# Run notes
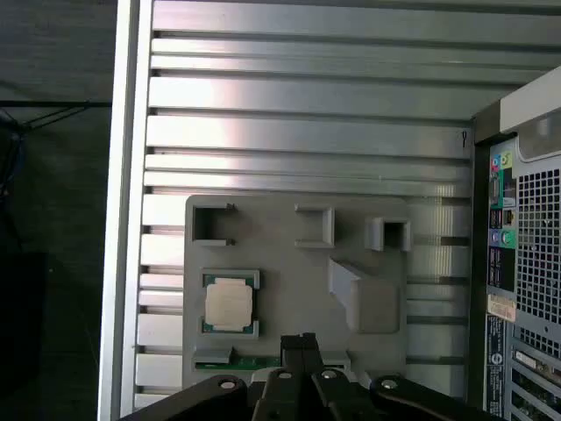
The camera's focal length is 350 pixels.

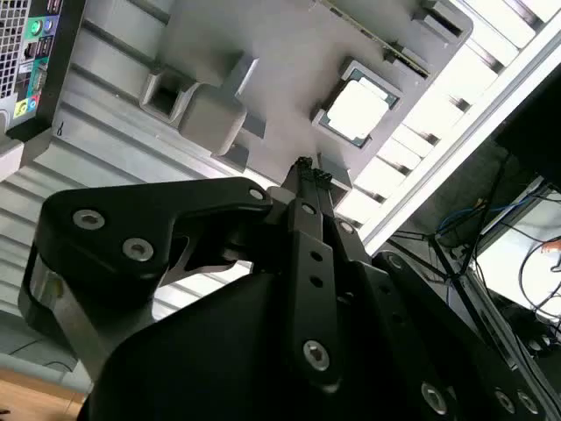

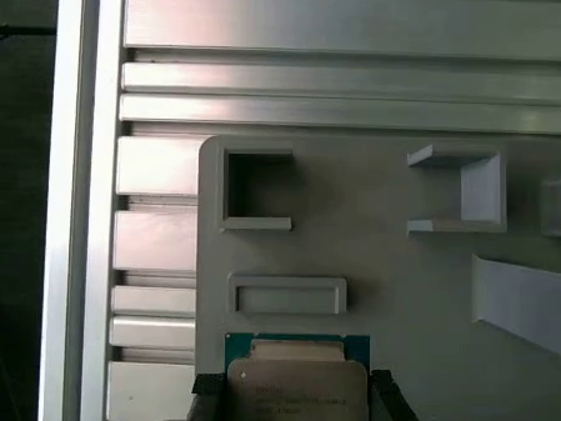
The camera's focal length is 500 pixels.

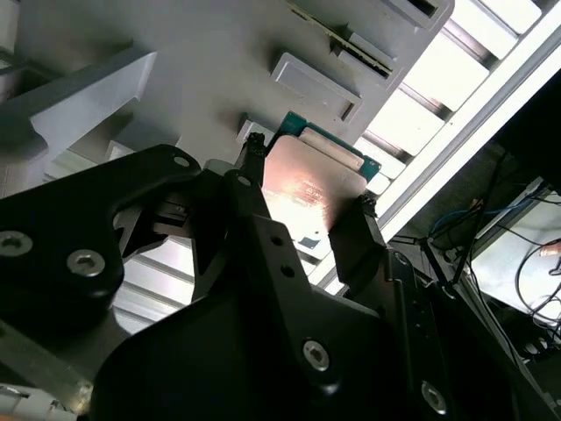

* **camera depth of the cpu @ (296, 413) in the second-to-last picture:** 5.9 inches
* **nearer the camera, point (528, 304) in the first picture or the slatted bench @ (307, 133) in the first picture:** Point (528, 304) in the first picture
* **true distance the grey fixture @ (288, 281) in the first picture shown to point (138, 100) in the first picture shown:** 9.3 inches
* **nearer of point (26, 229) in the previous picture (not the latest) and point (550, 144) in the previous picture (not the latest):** Point (550, 144) in the previous picture (not the latest)
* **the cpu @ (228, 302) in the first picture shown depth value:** 12.7 inches
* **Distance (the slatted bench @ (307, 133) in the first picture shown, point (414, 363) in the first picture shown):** 10.0 inches
